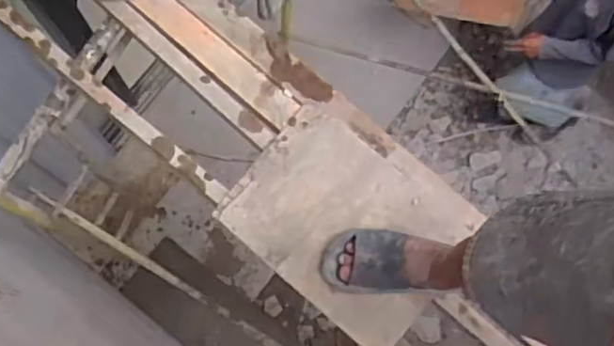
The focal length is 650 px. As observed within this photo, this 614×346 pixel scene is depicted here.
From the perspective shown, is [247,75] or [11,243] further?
[11,243]

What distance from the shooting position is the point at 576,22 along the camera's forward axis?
90.77 inches

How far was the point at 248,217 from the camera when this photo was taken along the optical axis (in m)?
1.29

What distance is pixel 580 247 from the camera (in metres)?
0.66

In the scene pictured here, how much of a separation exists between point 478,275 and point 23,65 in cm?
160.5

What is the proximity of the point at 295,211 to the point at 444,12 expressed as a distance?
5.390 ft

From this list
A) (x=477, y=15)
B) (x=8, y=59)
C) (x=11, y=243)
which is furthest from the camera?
(x=477, y=15)

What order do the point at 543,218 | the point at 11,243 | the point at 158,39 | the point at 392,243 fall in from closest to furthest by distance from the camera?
the point at 543,218, the point at 392,243, the point at 158,39, the point at 11,243

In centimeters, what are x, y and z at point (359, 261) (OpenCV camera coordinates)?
(10.0, 17.0, 125.3)

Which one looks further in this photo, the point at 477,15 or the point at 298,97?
the point at 477,15

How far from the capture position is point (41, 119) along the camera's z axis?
4.621ft

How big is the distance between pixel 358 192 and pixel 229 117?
1.034ft

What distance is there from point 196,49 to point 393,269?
0.61 m

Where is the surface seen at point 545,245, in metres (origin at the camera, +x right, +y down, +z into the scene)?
(0.257, 0.079, 0.716)

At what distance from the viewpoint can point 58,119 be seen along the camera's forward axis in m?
1.44

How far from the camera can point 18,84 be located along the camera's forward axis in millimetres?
1965

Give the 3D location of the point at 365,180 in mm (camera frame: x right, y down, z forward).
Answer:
(118, 16, 1331)

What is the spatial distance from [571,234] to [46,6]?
1.98 meters

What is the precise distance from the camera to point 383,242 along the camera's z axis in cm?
124.8

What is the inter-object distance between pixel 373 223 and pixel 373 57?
68.52 inches

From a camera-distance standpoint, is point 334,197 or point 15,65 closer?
point 334,197

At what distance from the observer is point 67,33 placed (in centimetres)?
226.6

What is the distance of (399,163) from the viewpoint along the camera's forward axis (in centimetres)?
135.6
